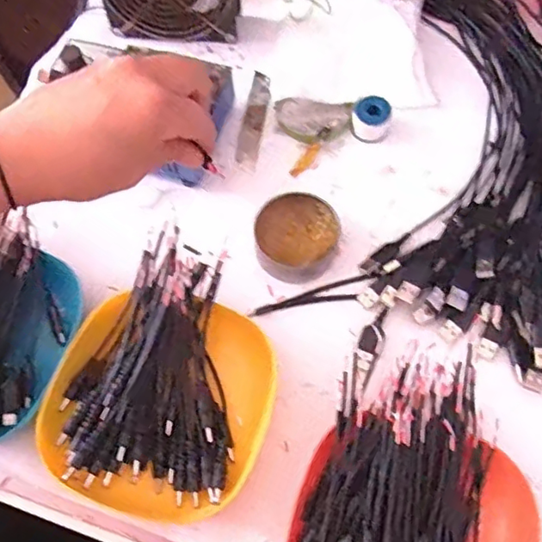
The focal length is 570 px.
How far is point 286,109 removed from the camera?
496 mm

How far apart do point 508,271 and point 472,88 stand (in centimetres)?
17.0

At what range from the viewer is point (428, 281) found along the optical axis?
403 mm

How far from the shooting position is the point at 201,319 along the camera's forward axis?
0.39 metres

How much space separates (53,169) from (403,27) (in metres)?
0.36

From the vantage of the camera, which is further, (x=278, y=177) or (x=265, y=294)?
(x=278, y=177)

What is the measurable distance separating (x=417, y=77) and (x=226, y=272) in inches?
9.45

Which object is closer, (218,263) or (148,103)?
(148,103)

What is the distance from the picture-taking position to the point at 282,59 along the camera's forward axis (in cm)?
51.5

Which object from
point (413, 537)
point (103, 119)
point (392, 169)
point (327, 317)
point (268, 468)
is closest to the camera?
point (103, 119)

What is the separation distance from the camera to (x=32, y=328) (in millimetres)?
403

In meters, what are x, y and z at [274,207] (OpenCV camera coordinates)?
(0.003, -0.047, 0.429)

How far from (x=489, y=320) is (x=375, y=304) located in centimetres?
8.0

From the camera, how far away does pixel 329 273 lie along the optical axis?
429 mm

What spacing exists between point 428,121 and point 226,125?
17.1 centimetres

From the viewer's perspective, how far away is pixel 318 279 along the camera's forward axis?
0.43 metres

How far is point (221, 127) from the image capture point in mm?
480

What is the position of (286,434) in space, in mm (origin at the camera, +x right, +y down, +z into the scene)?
(10, 110, 385)

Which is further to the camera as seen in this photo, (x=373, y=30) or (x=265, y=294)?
(x=373, y=30)

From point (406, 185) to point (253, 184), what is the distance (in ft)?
0.41

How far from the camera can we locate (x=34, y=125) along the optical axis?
0.923 feet

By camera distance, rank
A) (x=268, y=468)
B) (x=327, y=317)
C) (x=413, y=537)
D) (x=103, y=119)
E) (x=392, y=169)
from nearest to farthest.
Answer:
1. (x=103, y=119)
2. (x=413, y=537)
3. (x=268, y=468)
4. (x=327, y=317)
5. (x=392, y=169)

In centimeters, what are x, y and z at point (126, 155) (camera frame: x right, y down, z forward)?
(-7.5, -6.0, 29.5)
